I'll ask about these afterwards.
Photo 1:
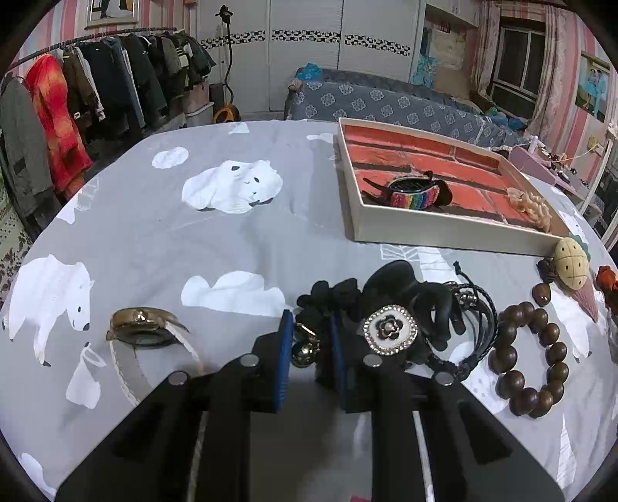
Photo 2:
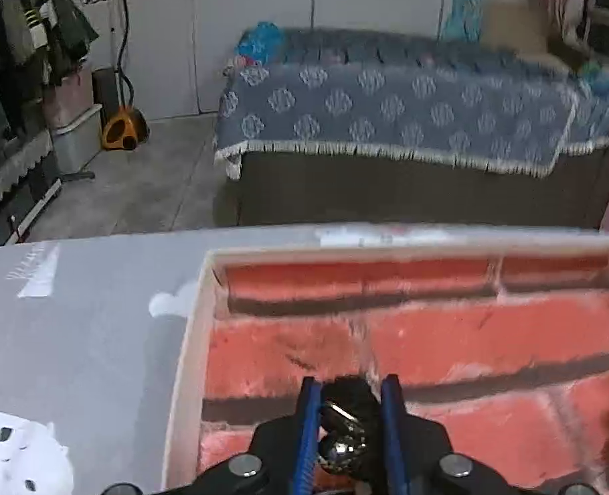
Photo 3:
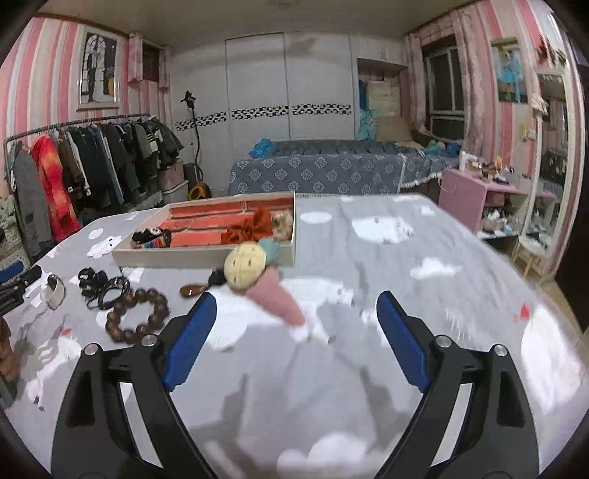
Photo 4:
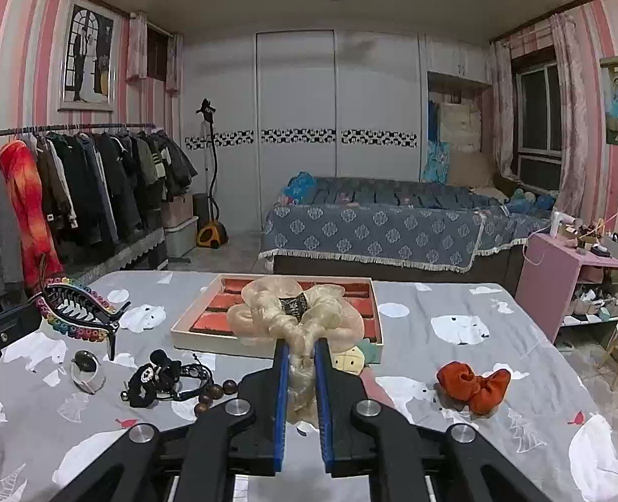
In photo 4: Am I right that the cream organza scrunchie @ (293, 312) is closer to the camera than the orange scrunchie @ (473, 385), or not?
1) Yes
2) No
1
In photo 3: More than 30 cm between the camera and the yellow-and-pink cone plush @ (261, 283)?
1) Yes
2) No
2
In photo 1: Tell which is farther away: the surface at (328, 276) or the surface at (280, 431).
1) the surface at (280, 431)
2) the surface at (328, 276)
2
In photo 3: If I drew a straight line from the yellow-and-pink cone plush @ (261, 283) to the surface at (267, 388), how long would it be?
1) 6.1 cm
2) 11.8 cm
2
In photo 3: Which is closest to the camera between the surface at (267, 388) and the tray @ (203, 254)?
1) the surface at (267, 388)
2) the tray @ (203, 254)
1
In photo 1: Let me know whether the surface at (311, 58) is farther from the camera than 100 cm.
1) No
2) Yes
2
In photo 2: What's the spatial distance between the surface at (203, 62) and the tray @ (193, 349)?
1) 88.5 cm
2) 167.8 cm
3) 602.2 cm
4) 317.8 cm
4
